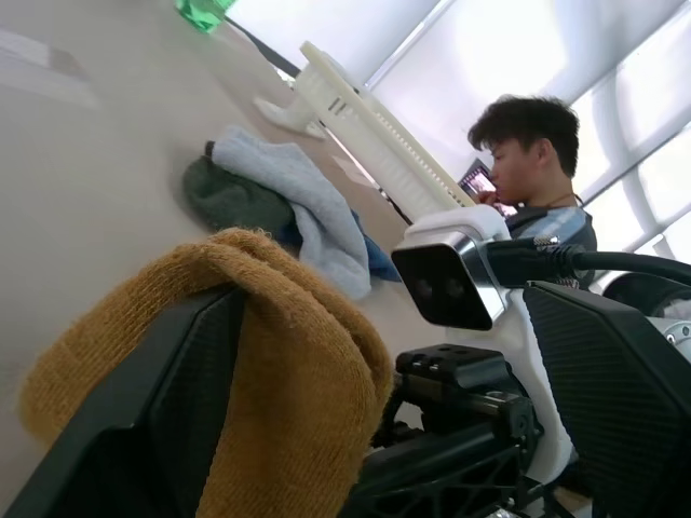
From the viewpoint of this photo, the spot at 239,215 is 10.1 inches away.
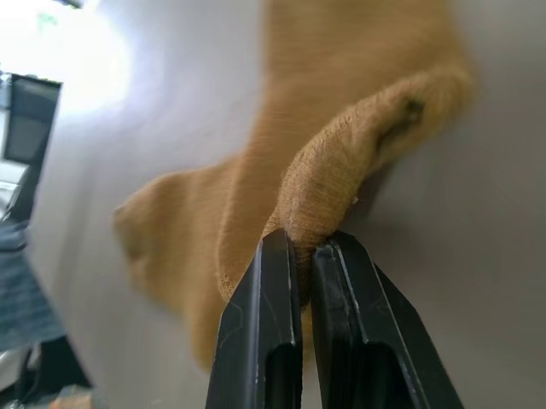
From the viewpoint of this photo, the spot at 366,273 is 2.7 inches away.
